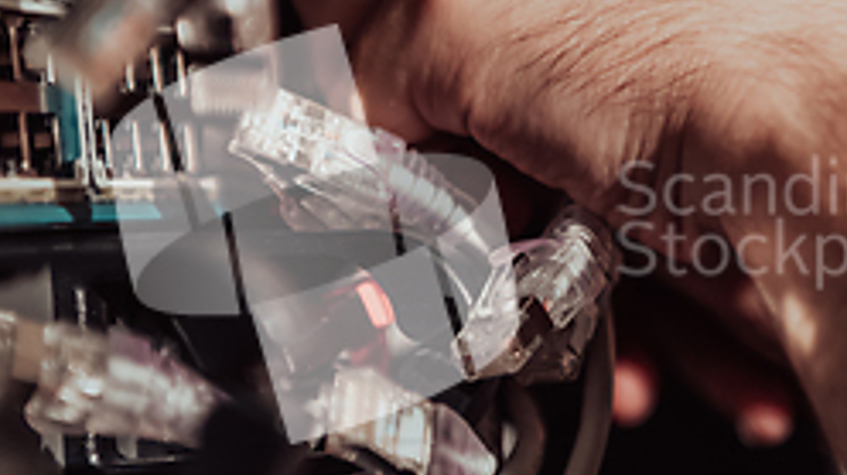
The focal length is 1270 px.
### How far does the gray ethernet cable at 100,381 lie from the point of view of this shot in millimetres? Return JSON.
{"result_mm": 201}

### The spot at 790,258 is less than 300 mm from camera, true? Return JSON.
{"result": true}

### Estimate the distance from the camera to the ethernet cable at 343,165. Answer in millimetres. Return JSON.
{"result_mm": 241}

### depth from camera for the spot at 254,244
Answer in millimetres. Return JSON.
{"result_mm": 254}

### How far into the scene is the spot at 807,145, counting from the camera in millimetres? Return JSON.
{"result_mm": 229}

### Where along the depth axis is the spot at 599,100, counting from the camera in millimetres? Return JSON.
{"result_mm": 257}

